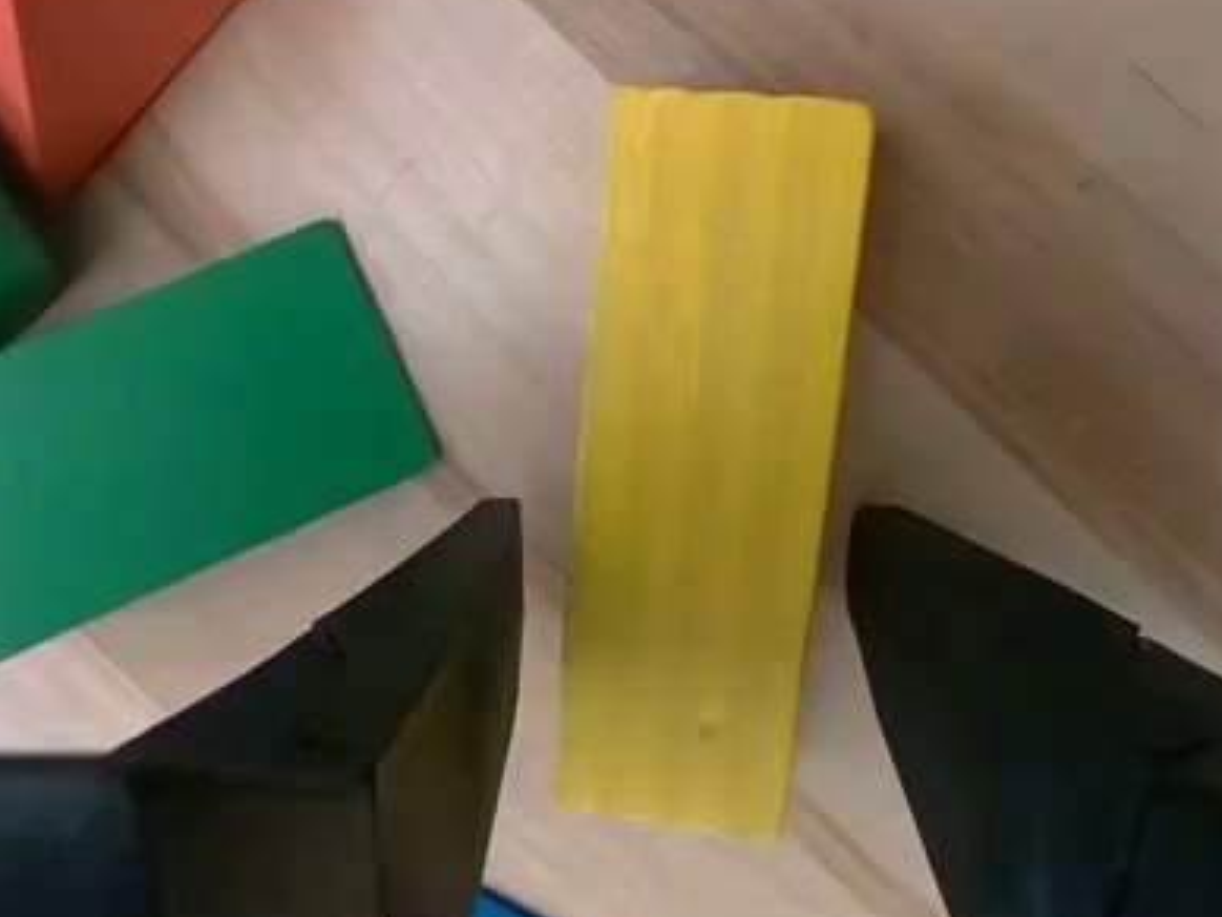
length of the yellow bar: 66mm
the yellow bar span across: 21mm
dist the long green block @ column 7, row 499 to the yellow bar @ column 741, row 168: 78mm
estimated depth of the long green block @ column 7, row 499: 101mm
